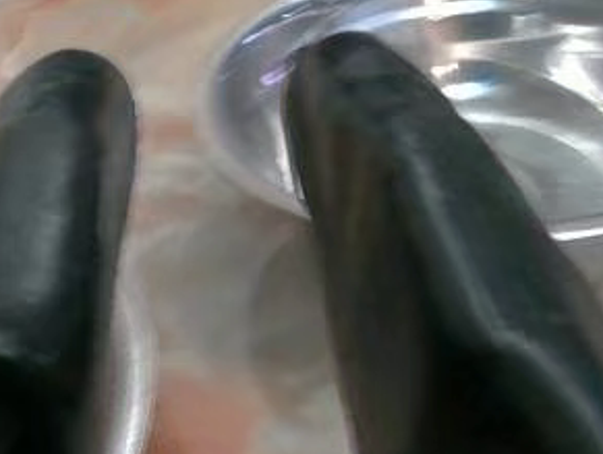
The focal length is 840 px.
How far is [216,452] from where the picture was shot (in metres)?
0.215

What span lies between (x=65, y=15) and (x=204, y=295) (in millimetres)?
249

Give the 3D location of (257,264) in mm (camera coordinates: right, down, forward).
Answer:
(-14, 11, 260)

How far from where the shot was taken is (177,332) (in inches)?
9.64

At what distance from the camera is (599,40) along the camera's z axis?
0.892 feet

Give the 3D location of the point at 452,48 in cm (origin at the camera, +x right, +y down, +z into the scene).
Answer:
(4.9, -5.9, 28.4)

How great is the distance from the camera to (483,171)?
0.250ft

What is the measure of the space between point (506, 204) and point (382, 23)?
0.714ft

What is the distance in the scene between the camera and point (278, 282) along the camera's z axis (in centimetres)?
25.4

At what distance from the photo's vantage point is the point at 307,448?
21.4 cm

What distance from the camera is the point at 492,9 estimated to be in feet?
0.923

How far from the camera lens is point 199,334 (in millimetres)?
244

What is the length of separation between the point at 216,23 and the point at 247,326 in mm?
213

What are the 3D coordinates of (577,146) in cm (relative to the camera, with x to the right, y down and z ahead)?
(8.2, -2.5, 26.3)

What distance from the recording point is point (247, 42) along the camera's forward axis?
269 millimetres
